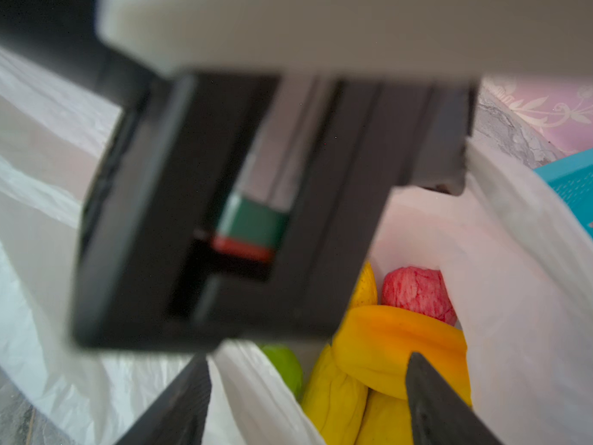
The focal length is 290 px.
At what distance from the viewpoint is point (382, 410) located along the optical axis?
0.757 ft

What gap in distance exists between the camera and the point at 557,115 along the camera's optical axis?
44.0cm

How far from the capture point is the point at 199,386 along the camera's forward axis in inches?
3.57

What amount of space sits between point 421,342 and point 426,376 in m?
0.162

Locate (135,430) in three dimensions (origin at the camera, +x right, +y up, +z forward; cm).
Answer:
(-3.6, -4.3, 6.8)

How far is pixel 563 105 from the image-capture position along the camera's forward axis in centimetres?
42.7

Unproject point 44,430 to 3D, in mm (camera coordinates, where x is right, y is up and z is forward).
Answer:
(-198, -151, 241)

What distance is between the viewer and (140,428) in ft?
0.225

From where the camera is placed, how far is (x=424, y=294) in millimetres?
254

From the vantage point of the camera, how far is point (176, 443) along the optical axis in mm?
77

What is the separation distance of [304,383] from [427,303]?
12.2cm

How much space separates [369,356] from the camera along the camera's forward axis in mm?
227

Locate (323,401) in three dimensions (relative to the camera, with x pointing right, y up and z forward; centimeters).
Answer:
(2.1, -12.8, 22.9)

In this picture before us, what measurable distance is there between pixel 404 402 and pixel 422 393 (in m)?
0.175

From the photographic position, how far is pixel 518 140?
0.443m
